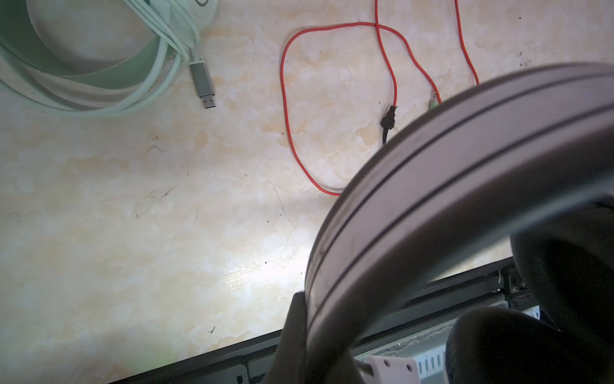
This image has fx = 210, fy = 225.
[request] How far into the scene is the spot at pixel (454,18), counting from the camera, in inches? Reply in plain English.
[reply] Looking through the camera, the spot at pixel (454,18) is about 12.5 inches away.
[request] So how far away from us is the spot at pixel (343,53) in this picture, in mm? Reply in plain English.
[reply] The z-distance from the camera to the spot at pixel (343,53) is 280 millimetres.
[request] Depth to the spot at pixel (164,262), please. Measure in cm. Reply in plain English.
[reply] The depth of the spot at pixel (164,262) is 24.2 centimetres.
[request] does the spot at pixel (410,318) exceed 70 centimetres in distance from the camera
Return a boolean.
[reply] false
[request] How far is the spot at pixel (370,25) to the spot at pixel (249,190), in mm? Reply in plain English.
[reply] The vector from the spot at pixel (370,25) to the spot at pixel (249,190) has a length of 258 millimetres.
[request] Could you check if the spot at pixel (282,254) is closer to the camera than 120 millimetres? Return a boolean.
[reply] false
